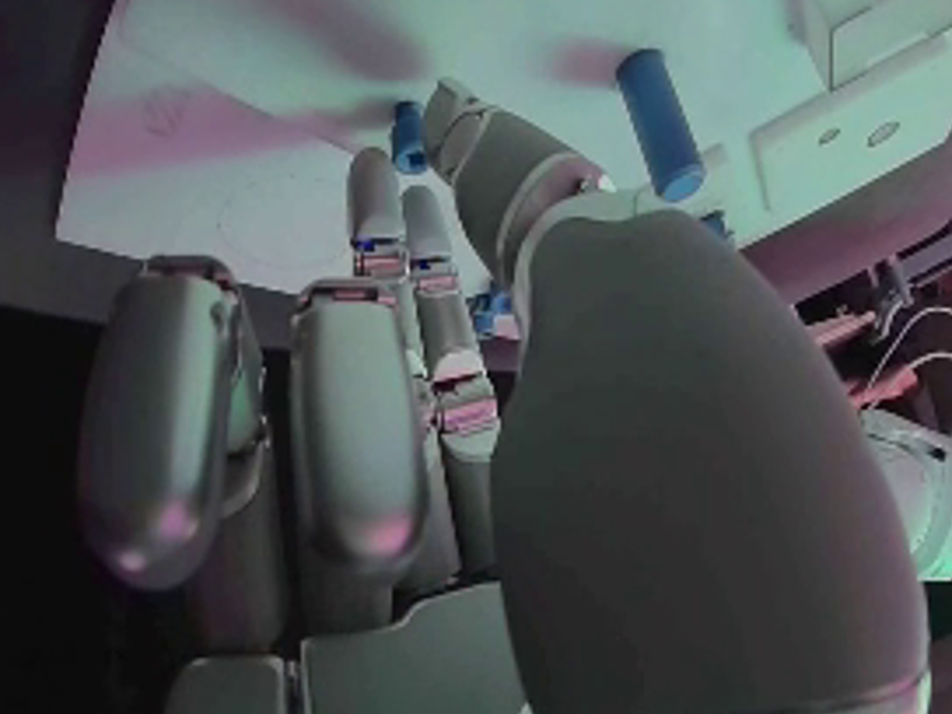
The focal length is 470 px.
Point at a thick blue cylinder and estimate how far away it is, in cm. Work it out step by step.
Location: (659, 127)
Endpoints: (634, 57), (686, 195)
Span in pixels = sqrt((686 - 634)^2 + (195 - 57)^2) = 147 px
True span: about 4.0 cm
Depth = focal length * true span / span in pixels = 470 * 4.0 / 147 = 12.8 cm
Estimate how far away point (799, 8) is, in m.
0.15
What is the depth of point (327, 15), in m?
0.11
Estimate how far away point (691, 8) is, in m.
0.14
